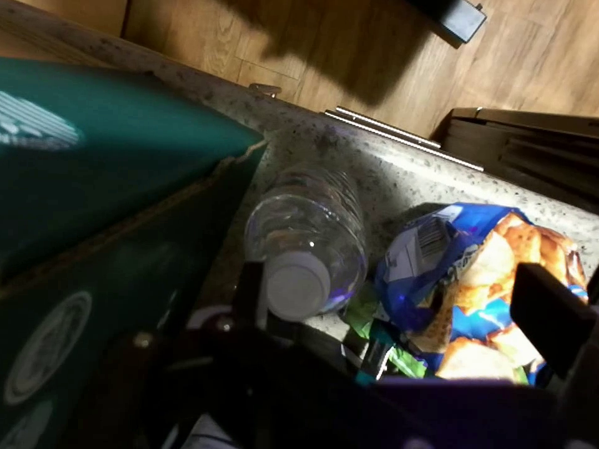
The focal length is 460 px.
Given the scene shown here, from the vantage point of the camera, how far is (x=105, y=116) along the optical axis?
0.673 ft

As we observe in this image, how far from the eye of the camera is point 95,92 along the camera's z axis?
9.08 inches

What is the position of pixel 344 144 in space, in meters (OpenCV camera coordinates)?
(0.036, -0.063, 0.360)

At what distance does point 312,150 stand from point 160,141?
0.170 meters

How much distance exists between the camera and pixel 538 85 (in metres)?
1.129

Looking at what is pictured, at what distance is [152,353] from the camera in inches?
4.03

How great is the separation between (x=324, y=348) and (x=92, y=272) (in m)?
0.271

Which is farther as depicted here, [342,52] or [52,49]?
[342,52]

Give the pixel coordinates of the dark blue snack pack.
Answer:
(478,286)

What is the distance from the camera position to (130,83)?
0.287 metres

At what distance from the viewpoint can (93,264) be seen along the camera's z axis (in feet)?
0.431

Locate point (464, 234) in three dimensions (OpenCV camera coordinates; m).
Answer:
(0.097, 0.006, 0.270)

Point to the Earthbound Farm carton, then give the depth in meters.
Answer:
(85, 200), 0.129 meters

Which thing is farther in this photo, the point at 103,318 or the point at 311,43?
the point at 311,43

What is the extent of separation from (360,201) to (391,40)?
2.901ft

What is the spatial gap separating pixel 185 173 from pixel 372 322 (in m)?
0.211

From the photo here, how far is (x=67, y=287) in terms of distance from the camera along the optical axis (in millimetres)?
122

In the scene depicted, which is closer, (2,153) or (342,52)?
(2,153)

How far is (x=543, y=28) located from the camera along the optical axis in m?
1.098

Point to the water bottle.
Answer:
[304, 234]
